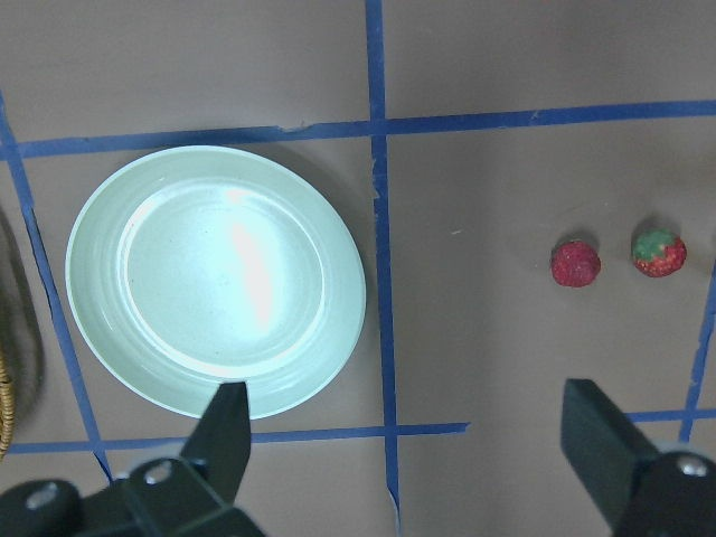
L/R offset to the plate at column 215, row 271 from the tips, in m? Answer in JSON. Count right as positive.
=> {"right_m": -0.120}
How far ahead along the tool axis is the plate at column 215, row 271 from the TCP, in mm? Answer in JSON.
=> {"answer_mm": 202}
